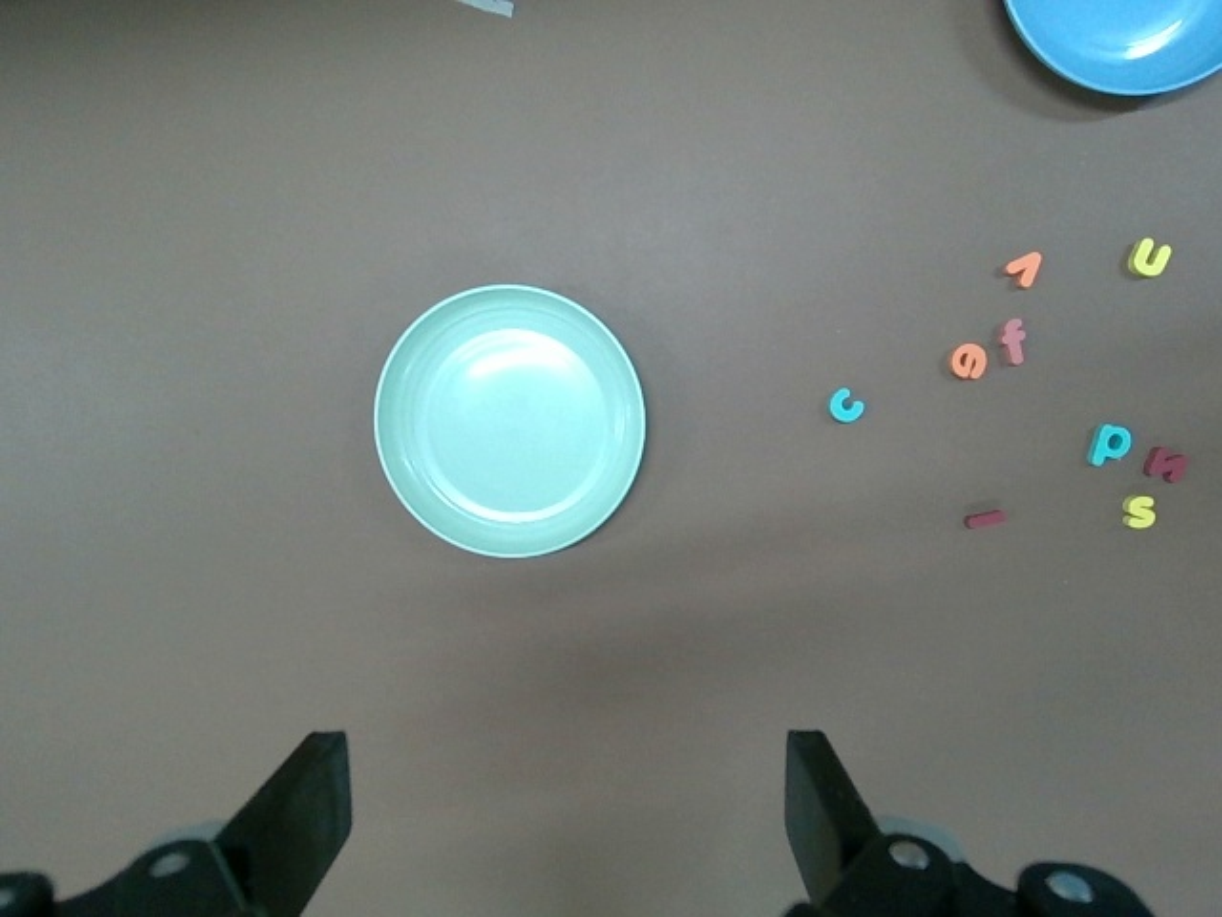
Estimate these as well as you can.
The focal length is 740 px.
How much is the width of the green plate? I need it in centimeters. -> ~19.7 cm
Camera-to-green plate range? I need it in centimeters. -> ~55.4 cm
